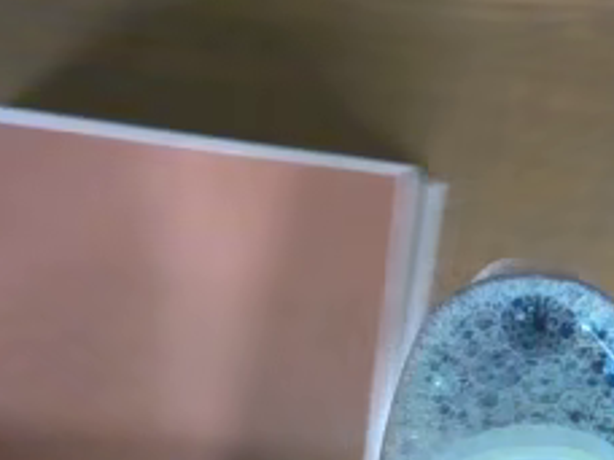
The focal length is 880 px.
Range to the point at column 332, row 219?
About 358mm.
need distance the point at column 332, row 219 to the point at column 464, row 178
About 55mm.
How far would I have to move to get from the point at column 184, row 418 to the point at column 71, row 426 in a straight line?
About 47mm.
How far back from the lens is the point at column 464, row 178?
About 347mm.
Calculate the distance from the point at column 340, row 235 to the point at column 375, row 238.
About 14mm.
